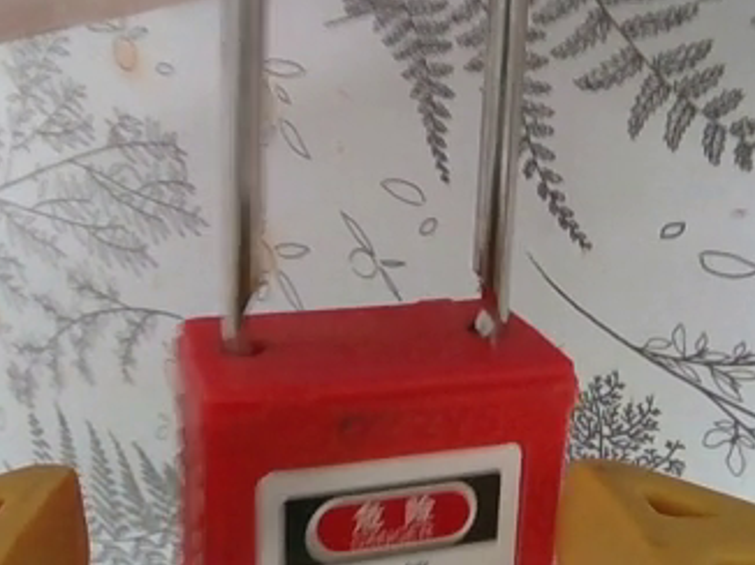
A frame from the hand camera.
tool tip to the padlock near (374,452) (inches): 0.6
